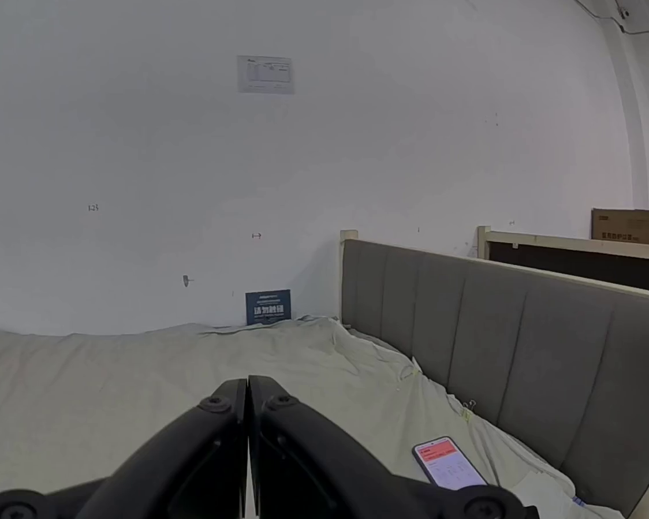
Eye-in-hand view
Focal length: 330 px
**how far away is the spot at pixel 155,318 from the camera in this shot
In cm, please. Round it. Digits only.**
109

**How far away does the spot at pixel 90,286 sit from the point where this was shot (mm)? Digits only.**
982

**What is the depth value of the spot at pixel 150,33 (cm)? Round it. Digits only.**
93

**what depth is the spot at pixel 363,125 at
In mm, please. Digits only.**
1312

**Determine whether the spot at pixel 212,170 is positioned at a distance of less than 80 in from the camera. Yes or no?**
yes

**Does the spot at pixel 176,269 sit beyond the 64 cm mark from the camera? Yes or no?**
yes

